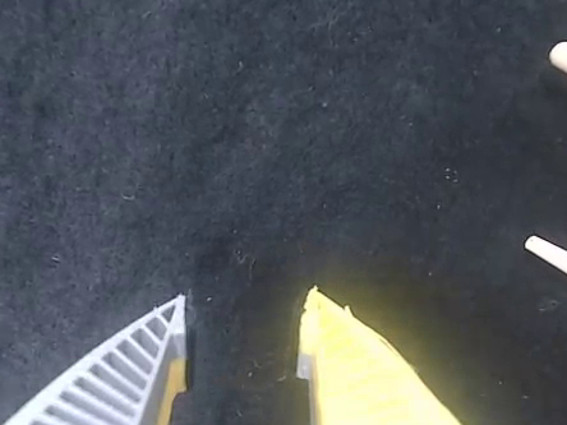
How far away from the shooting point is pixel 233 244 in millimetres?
153

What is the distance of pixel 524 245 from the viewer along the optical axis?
0.157 meters

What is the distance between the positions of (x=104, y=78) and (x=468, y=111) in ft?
0.313

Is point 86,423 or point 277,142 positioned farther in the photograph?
point 277,142

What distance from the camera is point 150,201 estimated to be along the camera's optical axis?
0.151 metres

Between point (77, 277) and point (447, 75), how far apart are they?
0.111 meters

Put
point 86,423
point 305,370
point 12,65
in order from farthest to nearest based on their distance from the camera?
1. point 12,65
2. point 305,370
3. point 86,423

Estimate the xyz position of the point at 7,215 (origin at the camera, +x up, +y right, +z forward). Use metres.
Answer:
(-0.001, -0.073, 0.150)

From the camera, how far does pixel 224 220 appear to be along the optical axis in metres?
0.152

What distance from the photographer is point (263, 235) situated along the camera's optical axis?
15.3 centimetres

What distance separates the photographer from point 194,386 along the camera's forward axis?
0.152 m

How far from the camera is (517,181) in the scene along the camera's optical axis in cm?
15.7

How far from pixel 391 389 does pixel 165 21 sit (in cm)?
10.7

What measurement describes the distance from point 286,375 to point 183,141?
0.223 feet

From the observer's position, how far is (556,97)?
15.7cm

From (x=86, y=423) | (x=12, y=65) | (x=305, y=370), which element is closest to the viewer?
(x=86, y=423)

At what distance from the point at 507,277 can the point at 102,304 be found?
0.107 m

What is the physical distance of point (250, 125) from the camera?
153 mm

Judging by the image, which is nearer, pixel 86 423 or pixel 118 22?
pixel 86 423

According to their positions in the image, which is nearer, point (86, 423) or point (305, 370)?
point (86, 423)

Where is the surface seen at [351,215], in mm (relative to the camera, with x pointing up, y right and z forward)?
(-1, 18, 155)

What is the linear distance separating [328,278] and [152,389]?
0.221ft

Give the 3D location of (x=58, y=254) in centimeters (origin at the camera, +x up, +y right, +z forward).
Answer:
(-1.1, -5.9, 15.0)
